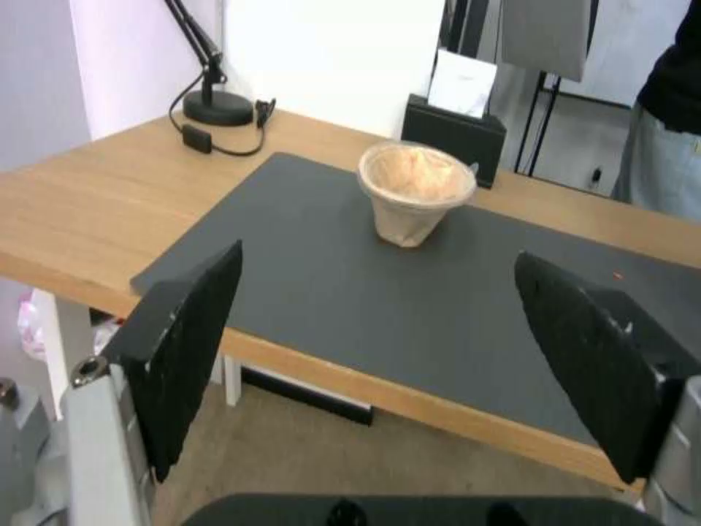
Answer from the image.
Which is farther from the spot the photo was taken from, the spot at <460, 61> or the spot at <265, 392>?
spot at <265, 392>

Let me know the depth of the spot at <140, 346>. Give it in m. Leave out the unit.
0.082

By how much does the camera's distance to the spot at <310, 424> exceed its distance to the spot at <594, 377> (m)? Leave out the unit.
1.176

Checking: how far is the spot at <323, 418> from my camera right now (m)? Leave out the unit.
1.296

